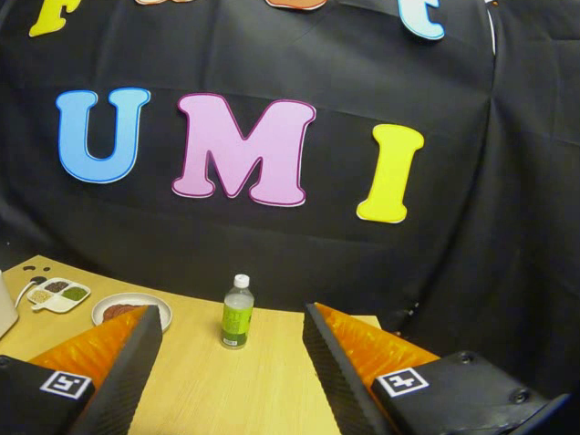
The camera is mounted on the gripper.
The wooden table near (229, 402) lies at roughly 46.4 centimetres from the camera.
The small white divided tray near (60, 295) has a depth from the camera of 63.7 centimetres.
The distance of the wooden table near (229, 402) from the small white divided tray near (60, 295) is about 57.9 centimetres.
